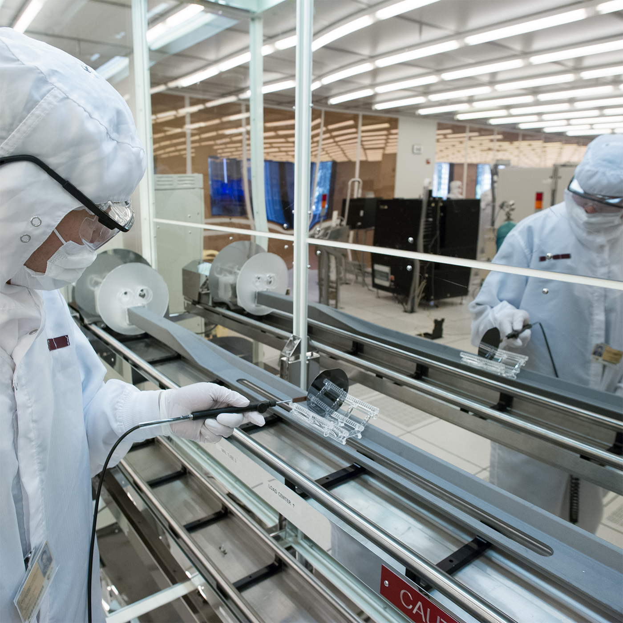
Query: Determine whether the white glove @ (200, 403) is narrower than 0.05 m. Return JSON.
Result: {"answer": false}
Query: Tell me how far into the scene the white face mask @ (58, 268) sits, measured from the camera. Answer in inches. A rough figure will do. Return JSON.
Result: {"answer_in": 40}
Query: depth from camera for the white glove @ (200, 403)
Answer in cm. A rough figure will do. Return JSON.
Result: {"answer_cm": 118}
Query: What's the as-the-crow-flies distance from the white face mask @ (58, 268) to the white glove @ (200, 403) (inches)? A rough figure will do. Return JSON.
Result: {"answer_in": 13}
